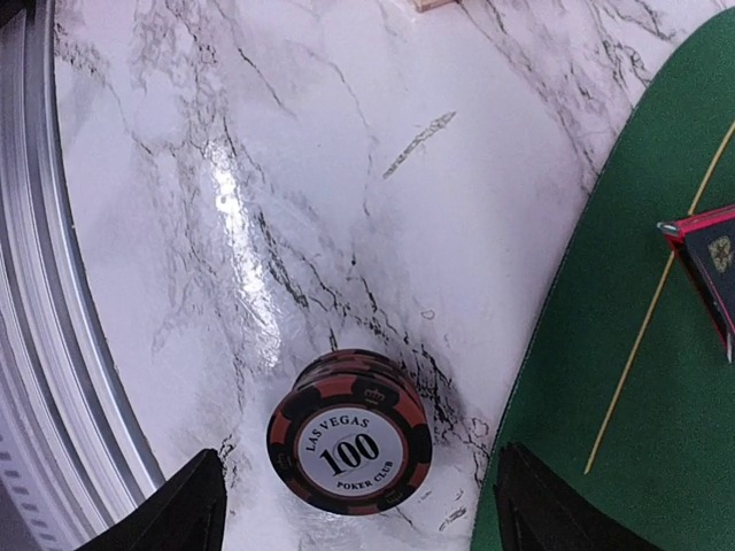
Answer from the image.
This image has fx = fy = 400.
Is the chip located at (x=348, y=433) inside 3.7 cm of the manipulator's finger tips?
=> yes
